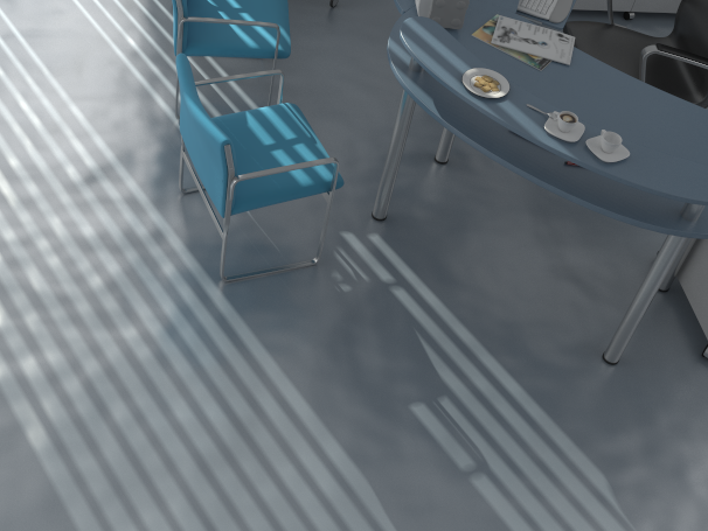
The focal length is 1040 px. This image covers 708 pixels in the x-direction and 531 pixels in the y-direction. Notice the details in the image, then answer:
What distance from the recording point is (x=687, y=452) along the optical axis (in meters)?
3.69

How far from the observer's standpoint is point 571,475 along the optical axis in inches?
140

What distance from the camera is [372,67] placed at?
4916 millimetres

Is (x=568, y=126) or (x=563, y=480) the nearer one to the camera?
(x=568, y=126)

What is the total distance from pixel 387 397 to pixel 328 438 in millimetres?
276

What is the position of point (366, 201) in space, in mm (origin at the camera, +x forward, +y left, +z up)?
(4280, -50, 266)

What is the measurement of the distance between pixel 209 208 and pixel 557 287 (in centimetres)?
140

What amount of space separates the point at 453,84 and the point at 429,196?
1.00 m

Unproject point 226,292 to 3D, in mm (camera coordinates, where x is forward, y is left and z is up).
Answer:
(3827, 474, -99)

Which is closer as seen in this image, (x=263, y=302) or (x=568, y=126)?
(x=568, y=126)

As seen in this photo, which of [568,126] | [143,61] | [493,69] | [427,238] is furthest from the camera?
[143,61]

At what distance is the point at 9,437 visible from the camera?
3.28m

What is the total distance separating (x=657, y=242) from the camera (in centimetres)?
440

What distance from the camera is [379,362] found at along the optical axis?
12.2 feet

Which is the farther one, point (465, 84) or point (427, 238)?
point (427, 238)

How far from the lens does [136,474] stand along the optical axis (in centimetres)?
327

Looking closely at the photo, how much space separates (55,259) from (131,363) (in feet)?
1.82

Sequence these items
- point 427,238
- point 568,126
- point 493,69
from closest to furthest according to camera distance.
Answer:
point 568,126
point 493,69
point 427,238

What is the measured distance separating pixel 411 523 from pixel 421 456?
0.25m

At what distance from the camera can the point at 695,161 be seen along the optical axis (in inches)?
140

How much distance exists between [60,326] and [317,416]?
0.95 metres

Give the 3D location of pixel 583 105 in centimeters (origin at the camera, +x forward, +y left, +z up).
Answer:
(368, -81, 57)

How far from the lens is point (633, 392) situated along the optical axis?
3.83m
